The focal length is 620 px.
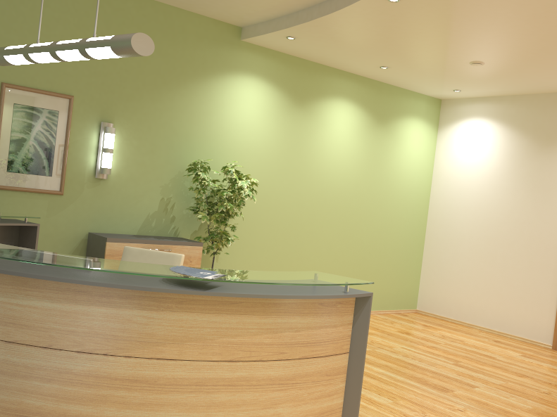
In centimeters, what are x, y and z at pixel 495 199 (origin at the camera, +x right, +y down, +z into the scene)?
(307, -13, 903)

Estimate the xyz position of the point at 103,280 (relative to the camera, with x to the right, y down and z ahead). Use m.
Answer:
(-0.82, 0.34, 2.88)

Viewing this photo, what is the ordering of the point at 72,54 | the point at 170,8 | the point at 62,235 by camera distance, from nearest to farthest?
the point at 72,54, the point at 62,235, the point at 170,8

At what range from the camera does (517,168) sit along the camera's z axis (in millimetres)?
8808

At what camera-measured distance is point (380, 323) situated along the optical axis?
862 cm

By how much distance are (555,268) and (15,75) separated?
688 cm

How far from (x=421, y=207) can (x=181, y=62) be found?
4659 mm

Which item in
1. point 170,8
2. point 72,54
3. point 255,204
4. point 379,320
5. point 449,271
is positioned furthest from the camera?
point 449,271

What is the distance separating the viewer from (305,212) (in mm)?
8250

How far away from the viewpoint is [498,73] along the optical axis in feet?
25.4

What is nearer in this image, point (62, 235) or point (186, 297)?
point (186, 297)

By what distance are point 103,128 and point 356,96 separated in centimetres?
377

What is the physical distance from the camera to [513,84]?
27.1 feet

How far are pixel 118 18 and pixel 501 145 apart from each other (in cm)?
559

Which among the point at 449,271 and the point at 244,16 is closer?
the point at 244,16

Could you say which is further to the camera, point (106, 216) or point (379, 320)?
point (379, 320)

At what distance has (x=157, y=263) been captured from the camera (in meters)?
4.64

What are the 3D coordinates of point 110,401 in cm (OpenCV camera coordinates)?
(-79, 91, 290)

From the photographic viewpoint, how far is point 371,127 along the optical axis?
891 cm

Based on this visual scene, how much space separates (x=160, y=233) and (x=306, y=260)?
7.38ft

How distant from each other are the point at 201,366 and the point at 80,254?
3736mm

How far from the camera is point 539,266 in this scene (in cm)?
846

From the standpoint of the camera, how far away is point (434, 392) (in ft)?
18.3
